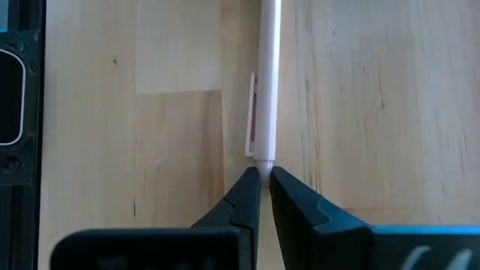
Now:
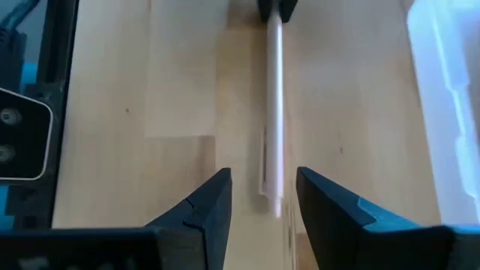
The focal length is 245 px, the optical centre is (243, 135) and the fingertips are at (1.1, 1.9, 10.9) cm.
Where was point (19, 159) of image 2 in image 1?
out of view
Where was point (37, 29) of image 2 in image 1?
out of view
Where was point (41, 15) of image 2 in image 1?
out of view
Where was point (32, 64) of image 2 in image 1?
out of view
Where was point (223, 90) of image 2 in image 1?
[230, 33]
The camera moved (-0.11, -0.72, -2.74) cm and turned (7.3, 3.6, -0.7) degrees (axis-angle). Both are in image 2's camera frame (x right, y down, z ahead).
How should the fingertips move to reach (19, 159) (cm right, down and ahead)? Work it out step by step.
Same point in image 1: out of view, so can't triangulate
Estimated depth ≈ 11.7 cm
Right of the camera ≈ -10.9 cm
Down from the camera ≈ 1.1 cm
Offset = (right, down, depth) − fingertips = (-10.9, 1.1, 11.7) − (1.1, 1.9, 10.9) = (-12.0, -0.8, 0.8) cm
If I closed now, would that point be between the fingertips? no
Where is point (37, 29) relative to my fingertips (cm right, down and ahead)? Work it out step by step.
Same point in image 1: out of view, so can't triangulate
Estimated depth ≈ 15.3 cm
Right of the camera ≈ -13.1 cm
Down from the camera ≈ -6.7 cm
Offset = (right, down, depth) − fingertips = (-13.1, -6.7, 15.3) − (1.1, 1.9, 10.9) = (-14.2, -8.6, 4.4) cm
If I closed now, would that point be between the fingertips? no
